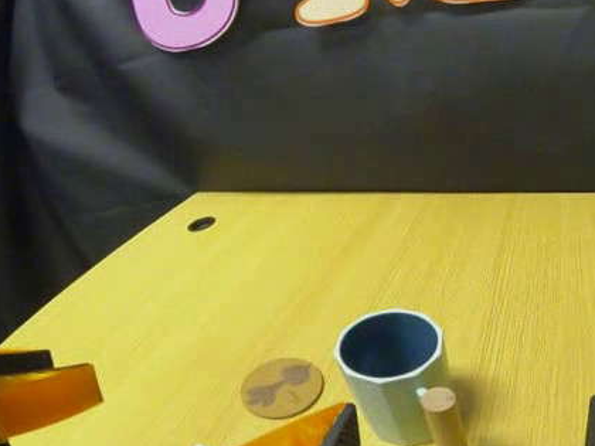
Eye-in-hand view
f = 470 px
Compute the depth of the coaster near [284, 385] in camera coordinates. approx. 429 mm
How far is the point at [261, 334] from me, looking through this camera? approx. 517 mm
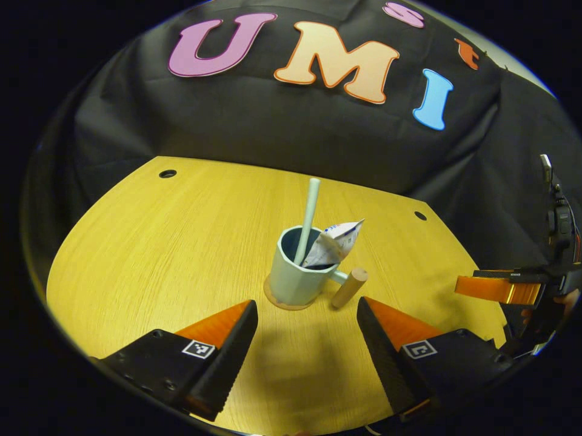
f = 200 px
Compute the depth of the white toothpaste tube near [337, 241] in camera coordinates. approx. 156 mm
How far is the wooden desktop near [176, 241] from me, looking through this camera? approx. 294 mm
